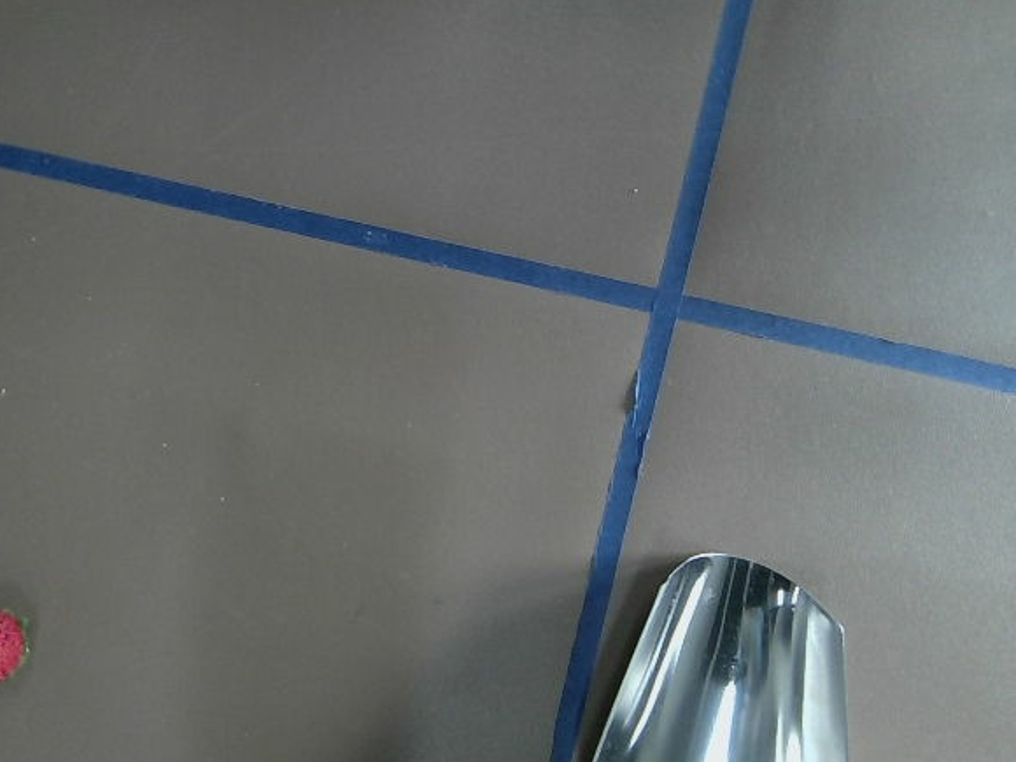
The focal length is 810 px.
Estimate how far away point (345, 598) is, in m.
0.331
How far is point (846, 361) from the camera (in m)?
0.321
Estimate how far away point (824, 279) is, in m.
0.321
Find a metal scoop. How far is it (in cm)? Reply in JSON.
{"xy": [729, 701], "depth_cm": 30.9}
